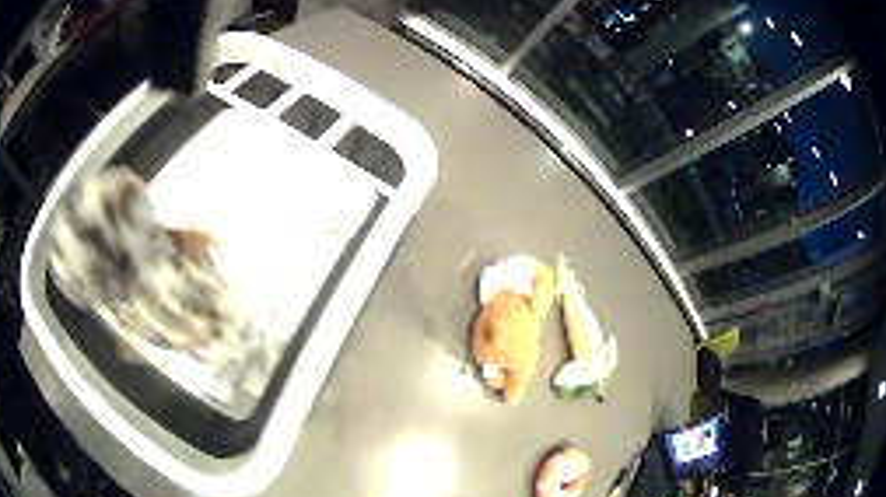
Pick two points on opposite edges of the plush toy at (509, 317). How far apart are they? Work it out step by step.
Actual span ≈ 18.7 cm
Edge pixels: (492, 385), (525, 256)
Apparent span = √((525 − 492)² + (385 − 256)²) = 133 px
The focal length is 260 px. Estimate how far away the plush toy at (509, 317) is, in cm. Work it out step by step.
Distance from the camera = focal length × actual span / apparent span = 260 × 18.7 / 133 = 36.6 cm
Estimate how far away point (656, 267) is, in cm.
190.4
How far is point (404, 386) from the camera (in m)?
0.31
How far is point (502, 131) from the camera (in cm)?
52.6
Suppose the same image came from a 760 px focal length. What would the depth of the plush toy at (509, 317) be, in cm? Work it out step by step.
Distance from the camera = focal length × actual span / apparent span = 760 × 18.7 / 133 = 106.9 cm
